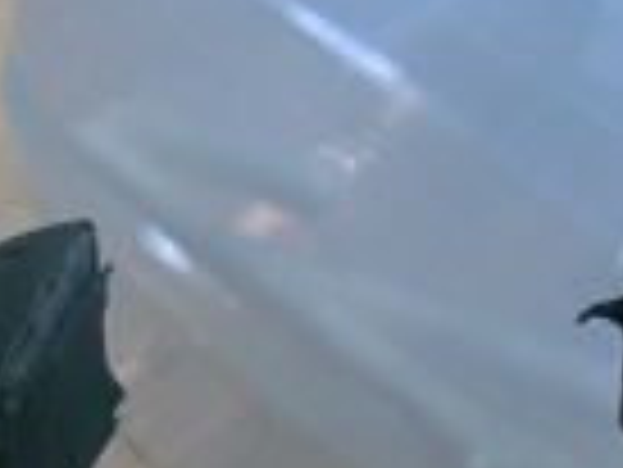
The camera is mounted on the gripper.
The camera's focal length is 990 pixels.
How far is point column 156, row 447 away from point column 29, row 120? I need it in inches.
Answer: Estimated: 3.9 in.
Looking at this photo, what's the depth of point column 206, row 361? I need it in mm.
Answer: It's 200 mm away.
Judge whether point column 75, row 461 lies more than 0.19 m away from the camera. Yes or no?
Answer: no
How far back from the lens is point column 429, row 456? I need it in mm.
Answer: Close to 173 mm.
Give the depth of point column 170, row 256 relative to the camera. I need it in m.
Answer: It's 0.197 m away.
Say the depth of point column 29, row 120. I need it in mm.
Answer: About 217 mm from the camera.
